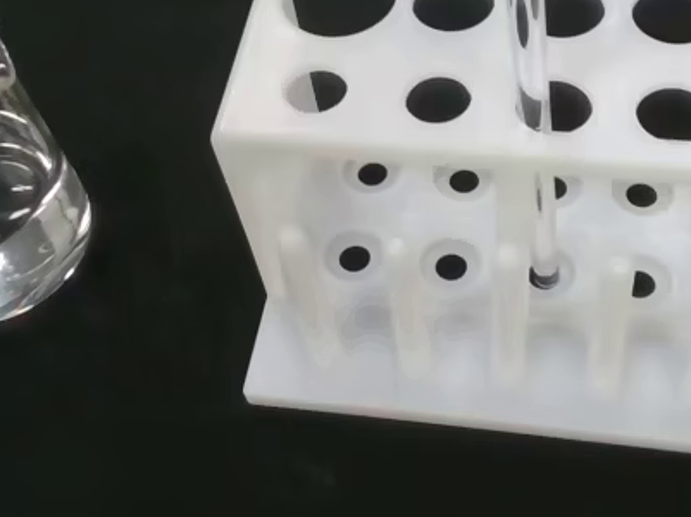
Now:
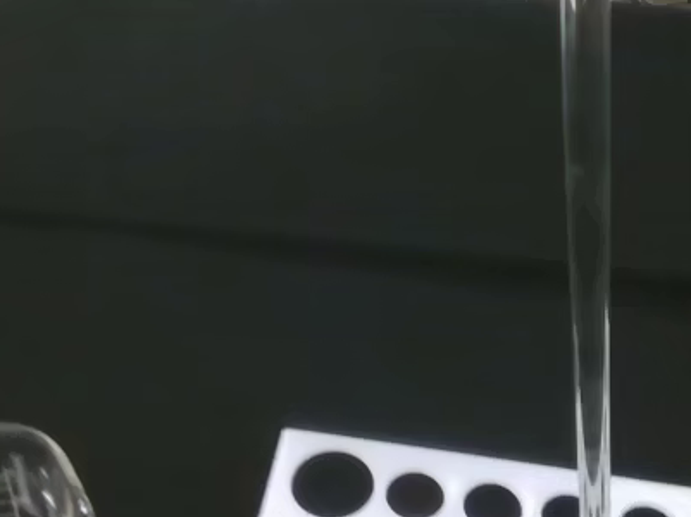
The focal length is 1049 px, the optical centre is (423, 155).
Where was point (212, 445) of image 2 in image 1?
[226, 10]
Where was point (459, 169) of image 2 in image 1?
out of view
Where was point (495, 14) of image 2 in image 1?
out of view
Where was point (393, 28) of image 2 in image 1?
out of view
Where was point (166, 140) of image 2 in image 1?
out of view
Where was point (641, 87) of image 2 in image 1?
out of view
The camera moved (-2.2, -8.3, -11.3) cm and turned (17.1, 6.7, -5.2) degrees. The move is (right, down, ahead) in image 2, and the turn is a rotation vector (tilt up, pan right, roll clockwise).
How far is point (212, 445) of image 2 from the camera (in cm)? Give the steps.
Match in image 1: (226, 10)
Lens distortion: small
Without the rotation = (226, 10) rotated by (-17.1, -6.7, 5.2) degrees = (95, 302)
Shift in y = 302 - 445 = -143 px
Pixels from centre = 302 - 155 = 147 px
Depth = (focal length * move down - pixels from centre * move ahead) / shift = (1049 * (-8.3) - 147 * (-11.3)) / (-143) = (-8706.7 - (-1661.1)) / (-143) = -7045.6 / (-143) = 49.3 cm
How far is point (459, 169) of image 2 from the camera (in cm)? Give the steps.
Match in image 1: out of view, so can't triangulate
Estimated depth ~ 68.4 cm
